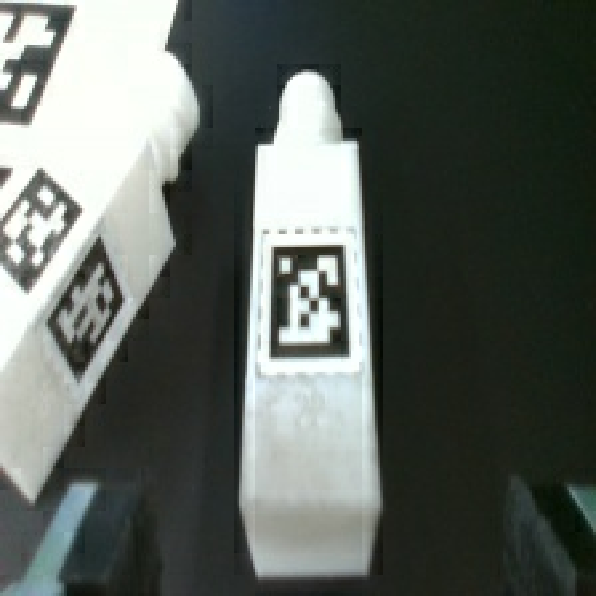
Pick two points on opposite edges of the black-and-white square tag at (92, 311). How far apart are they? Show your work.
Physical size ≈ 1.8 cm
Endpoints: (64, 296), (113, 322)
Size in the image = √((113 - 64)² + (322 - 296)²) = 55 px
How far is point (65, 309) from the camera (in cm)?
11.9
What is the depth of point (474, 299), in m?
0.143
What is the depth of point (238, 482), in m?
0.124
